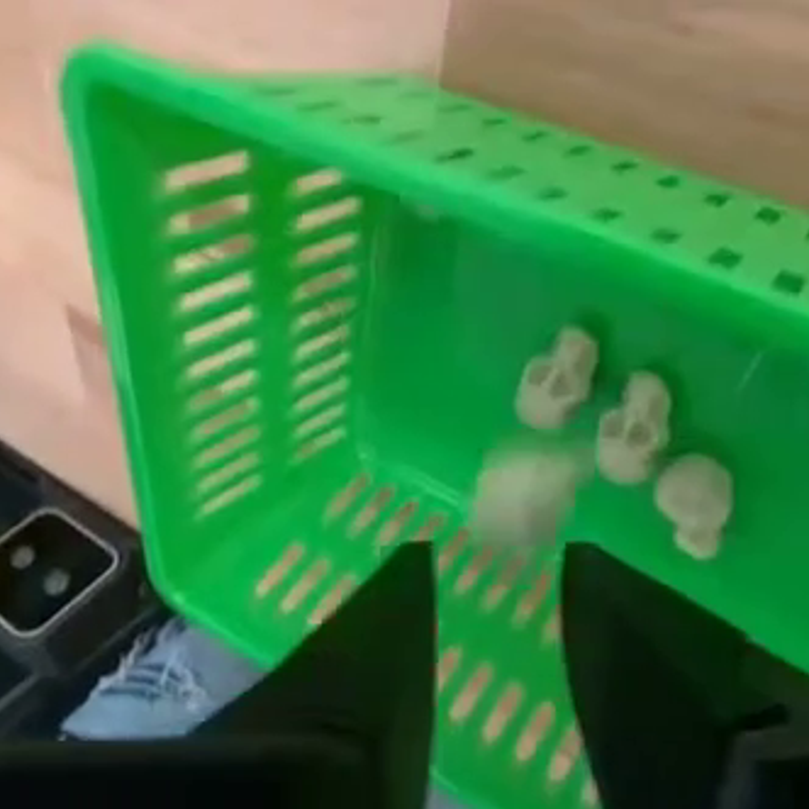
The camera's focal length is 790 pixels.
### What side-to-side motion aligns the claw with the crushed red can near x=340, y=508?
This image doesn't seem to have a crushed red can in it.

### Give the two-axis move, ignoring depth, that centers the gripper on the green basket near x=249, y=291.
left by 4.3 cm and up by 3.1 cm

